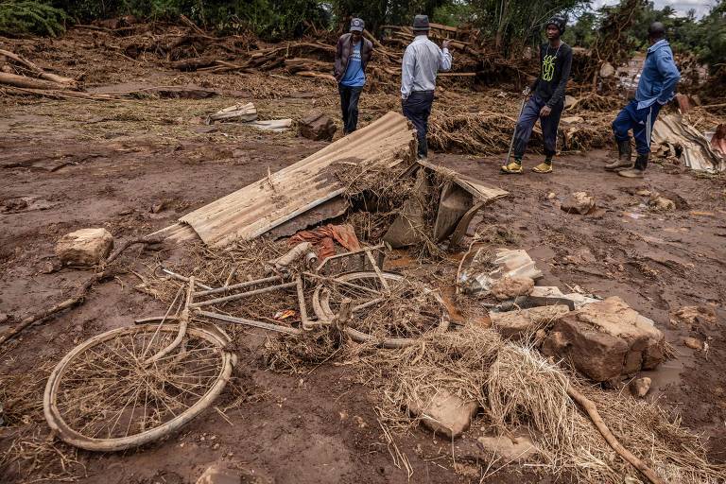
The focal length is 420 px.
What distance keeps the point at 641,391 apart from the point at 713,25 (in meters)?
16.6

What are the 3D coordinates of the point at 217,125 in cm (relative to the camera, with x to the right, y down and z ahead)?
(-311, -250, 908)

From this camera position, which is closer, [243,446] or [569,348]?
[243,446]

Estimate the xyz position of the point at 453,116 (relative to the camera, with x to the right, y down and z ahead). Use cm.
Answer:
(186, -257, 871)

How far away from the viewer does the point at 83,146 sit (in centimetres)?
715

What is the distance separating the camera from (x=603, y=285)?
4.15 m

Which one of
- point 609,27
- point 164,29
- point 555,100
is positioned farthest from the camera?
point 164,29

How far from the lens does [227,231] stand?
427 cm

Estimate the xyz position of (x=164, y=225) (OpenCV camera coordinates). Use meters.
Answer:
(-2.26, -0.19, 4.83)

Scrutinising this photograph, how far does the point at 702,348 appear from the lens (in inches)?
129

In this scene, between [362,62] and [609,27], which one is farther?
[609,27]

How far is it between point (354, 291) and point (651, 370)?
2.26 meters

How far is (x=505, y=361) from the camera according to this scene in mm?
2750

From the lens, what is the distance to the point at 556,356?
3016 mm

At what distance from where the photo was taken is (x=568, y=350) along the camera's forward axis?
294cm

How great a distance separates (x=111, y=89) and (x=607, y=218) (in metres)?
12.1

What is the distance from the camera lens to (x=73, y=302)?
337 centimetres

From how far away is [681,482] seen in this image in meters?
2.22

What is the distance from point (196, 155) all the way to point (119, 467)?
587cm

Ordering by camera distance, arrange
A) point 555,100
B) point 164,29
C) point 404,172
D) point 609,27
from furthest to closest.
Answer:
1. point 164,29
2. point 609,27
3. point 555,100
4. point 404,172

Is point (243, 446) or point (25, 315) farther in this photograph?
point (25, 315)

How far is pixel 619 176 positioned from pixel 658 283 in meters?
4.05

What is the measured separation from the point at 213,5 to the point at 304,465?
69.2 feet
